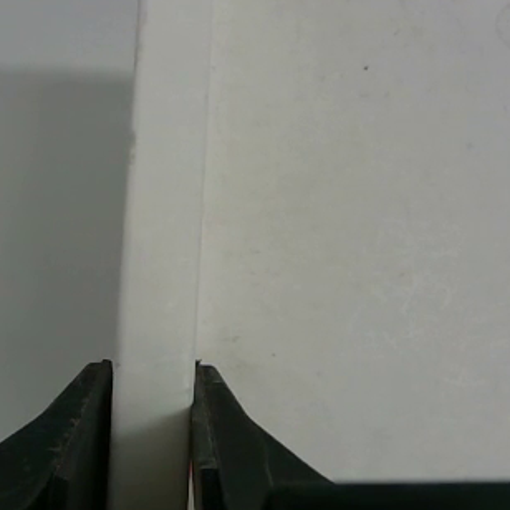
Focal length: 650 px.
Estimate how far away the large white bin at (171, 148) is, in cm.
12.0
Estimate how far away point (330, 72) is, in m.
0.168
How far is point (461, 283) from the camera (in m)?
0.163
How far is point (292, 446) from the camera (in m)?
0.156
